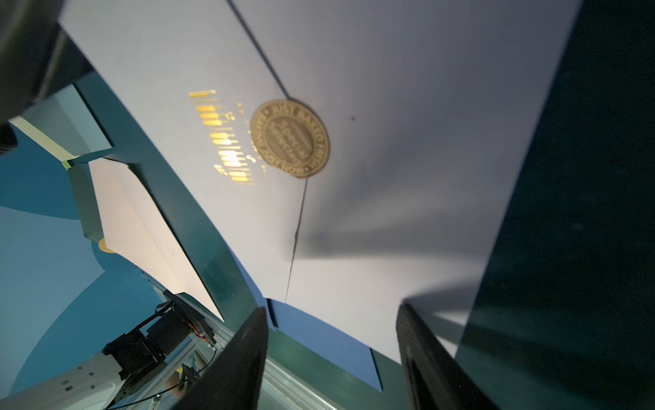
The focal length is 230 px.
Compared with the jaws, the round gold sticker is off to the left.
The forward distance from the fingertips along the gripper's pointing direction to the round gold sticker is 1.8 cm.
